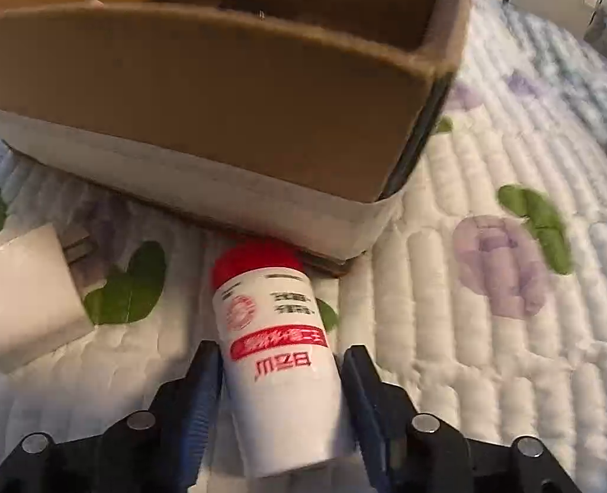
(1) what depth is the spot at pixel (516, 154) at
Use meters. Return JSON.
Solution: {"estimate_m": 0.16}
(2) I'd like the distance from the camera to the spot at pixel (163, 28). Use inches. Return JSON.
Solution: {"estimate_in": 2}
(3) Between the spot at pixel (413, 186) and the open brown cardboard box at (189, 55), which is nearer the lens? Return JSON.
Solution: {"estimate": "open brown cardboard box at (189, 55)"}
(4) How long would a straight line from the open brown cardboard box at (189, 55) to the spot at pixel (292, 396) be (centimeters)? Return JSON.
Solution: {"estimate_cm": 9}
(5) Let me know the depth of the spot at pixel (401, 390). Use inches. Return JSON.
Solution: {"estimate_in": 4}
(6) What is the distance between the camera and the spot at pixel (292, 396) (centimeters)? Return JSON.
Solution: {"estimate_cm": 9}
